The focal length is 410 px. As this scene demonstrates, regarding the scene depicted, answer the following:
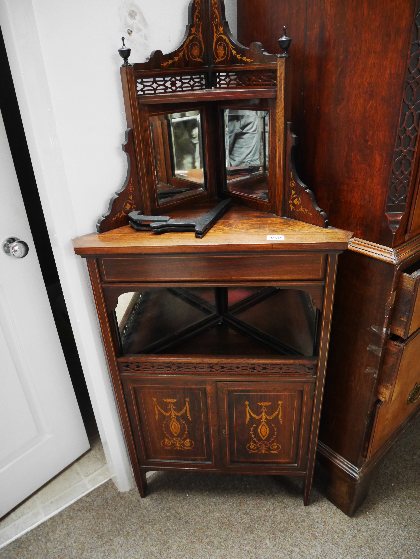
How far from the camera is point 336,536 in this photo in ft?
4.89

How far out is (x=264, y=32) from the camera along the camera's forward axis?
1.34m

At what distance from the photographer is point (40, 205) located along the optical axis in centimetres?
169

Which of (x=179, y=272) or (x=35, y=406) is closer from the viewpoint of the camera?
(x=179, y=272)

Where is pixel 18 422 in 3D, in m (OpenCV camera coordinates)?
(-0.75, 0.56, 1.59)

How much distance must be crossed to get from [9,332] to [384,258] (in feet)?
4.20

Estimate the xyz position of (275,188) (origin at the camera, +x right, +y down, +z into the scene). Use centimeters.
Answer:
(20, -28, 127)

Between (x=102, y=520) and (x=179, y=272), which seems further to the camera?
(x=102, y=520)

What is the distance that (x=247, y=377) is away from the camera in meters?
1.34

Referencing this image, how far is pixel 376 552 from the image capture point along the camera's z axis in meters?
1.43

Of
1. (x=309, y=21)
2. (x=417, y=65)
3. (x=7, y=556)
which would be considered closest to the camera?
(x=417, y=65)

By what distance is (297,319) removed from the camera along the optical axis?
1.46m

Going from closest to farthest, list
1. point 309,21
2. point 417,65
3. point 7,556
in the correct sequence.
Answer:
point 417,65
point 309,21
point 7,556

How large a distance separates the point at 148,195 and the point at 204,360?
1.82 feet

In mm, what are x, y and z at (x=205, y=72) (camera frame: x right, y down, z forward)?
(-14, -679, 1339)

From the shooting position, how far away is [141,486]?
5.36 feet

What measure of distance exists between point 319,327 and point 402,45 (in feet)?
2.57

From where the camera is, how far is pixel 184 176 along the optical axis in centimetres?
136

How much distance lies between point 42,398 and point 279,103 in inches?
55.0

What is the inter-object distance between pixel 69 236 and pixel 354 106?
3.00 ft

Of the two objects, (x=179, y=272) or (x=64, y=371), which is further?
(x=64, y=371)

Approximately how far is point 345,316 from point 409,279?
0.26 meters

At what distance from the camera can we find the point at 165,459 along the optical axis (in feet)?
5.13
